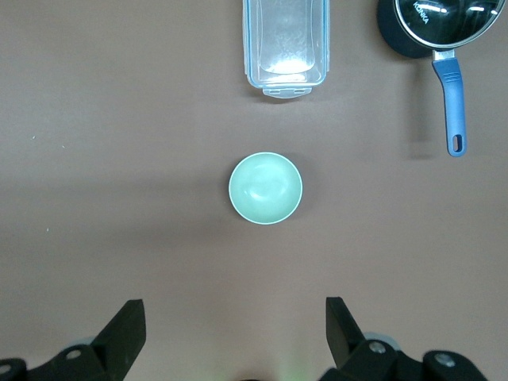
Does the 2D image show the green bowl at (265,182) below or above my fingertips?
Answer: above
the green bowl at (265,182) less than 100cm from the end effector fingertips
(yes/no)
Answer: yes
